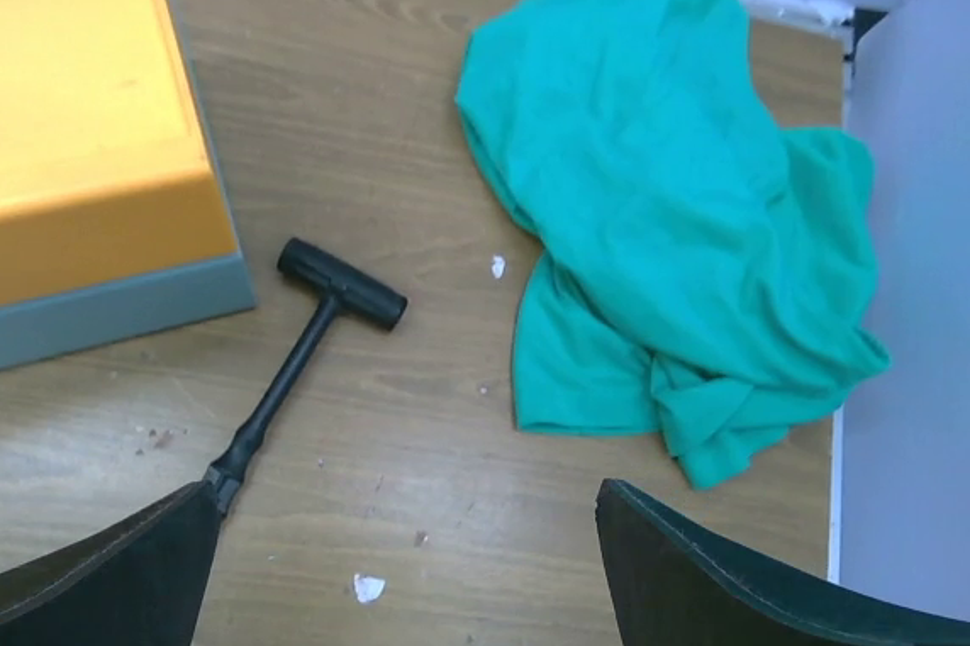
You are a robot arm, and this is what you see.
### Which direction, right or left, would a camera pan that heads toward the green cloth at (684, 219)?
right

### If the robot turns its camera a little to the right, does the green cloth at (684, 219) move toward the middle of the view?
yes

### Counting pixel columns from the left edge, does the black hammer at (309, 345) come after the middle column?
no

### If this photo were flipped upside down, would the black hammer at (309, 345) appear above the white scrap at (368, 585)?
no

